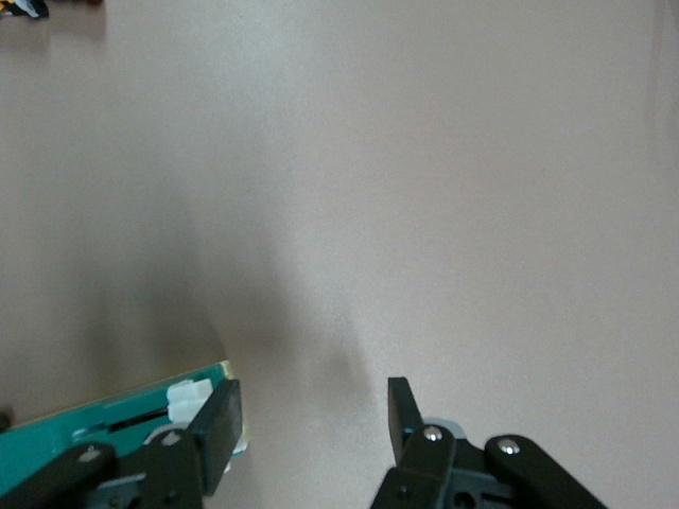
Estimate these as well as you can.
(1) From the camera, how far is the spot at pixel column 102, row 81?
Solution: Approximately 23.3 cm.
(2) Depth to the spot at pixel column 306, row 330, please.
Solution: Roughly 22.9 cm.
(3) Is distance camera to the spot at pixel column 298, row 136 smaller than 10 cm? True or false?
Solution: False
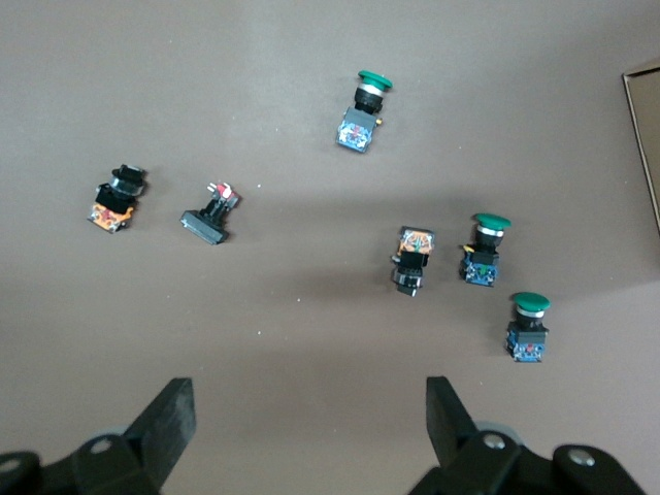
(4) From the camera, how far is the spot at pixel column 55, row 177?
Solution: Approximately 46.6 cm.
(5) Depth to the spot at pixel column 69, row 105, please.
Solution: Roughly 44.6 cm.
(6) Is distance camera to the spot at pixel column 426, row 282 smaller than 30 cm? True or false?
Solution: False
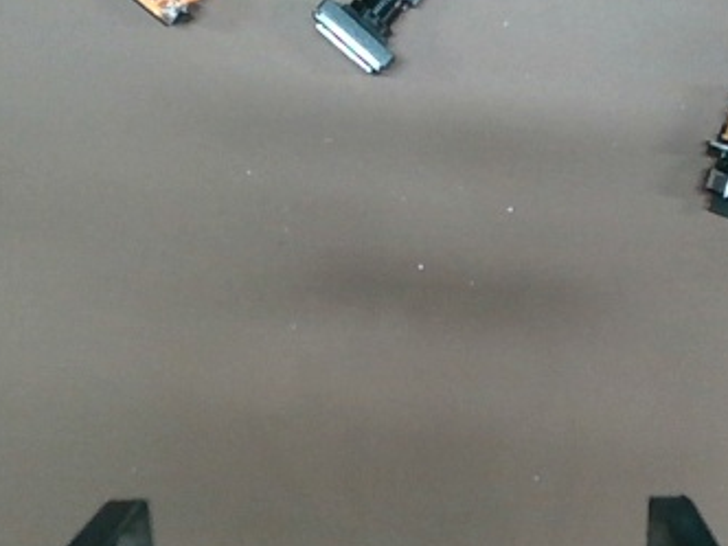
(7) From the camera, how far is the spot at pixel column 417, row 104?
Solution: Approximately 50.6 cm.
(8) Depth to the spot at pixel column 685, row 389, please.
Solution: Roughly 54.6 cm.
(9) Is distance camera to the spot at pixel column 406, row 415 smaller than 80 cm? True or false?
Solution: True
